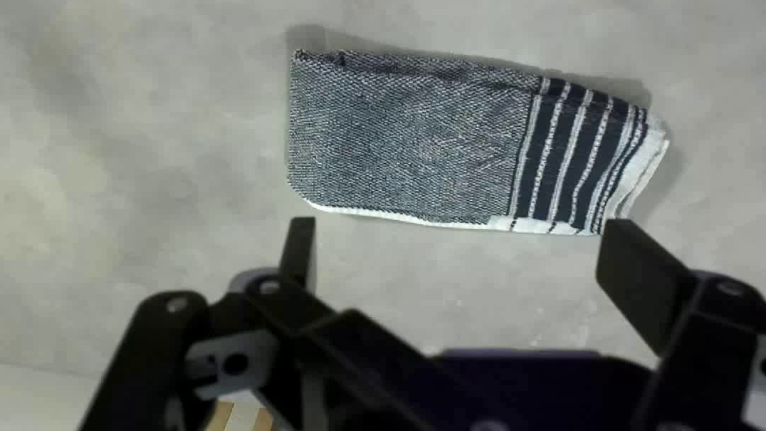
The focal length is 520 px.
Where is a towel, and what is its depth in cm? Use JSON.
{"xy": [453, 143], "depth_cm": 48.7}
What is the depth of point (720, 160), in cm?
50.6
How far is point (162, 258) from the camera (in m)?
0.646
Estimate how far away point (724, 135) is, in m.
0.493
